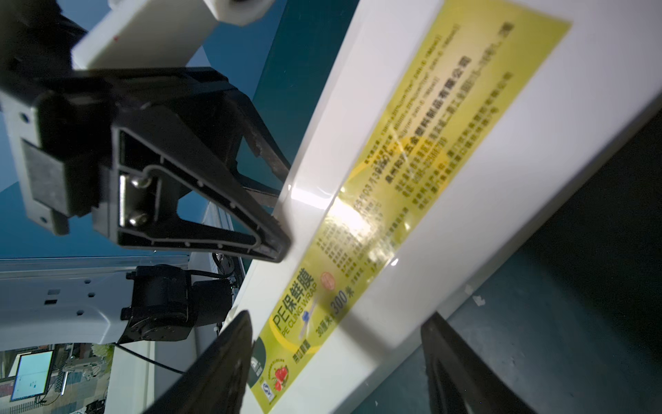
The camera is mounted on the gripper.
Operator: Going by depth from the camera, is the yellow label located at (x=394, y=186) the nearer one relative to the spot at (x=516, y=308)?
(A) Yes
(B) No
Robot: (A)
Operator: how far is it the spot at (x=311, y=255) to the yellow label located at (x=394, y=186)
(A) 3 centimetres
(B) 8 centimetres
(C) 2 centimetres
(D) 5 centimetres
Robot: (D)
Operator: Give the depth of the spot at (x=154, y=25) relative to the camera.
(A) 77 centimetres
(B) 19 centimetres
(C) 38 centimetres
(D) 10 centimetres
Robot: (D)
Operator: What distance is there between the spot at (x=389, y=160) and the spot at (x=149, y=129)?
(A) 9 centimetres
(B) 5 centimetres
Robot: (A)
Operator: Say whether the spot at (x=311, y=255) sits closer to the lens than the spot at (x=389, y=160) does.
(A) Yes
(B) No
Robot: (B)
Operator: Can you tell me whether the spot at (x=489, y=138) or the spot at (x=149, y=129) is closer to the camera?
(A) the spot at (x=149, y=129)
(B) the spot at (x=489, y=138)
Robot: (B)
Operator: What's the z-distance of the spot at (x=472, y=191) from the camera?
(A) 18 centimetres
(B) 11 centimetres
(C) 7 centimetres
Robot: (C)
